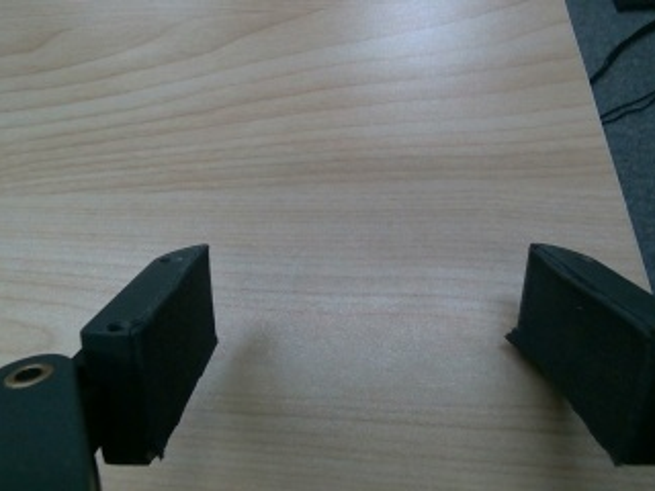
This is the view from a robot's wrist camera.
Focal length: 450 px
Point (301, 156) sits 14 cm from the camera.
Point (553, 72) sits 14 cm from the camera.
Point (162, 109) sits 16 cm from the camera.
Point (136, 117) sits 16 cm from the camera.
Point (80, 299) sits 13 cm from the camera.
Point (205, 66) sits 17 cm from the camera.
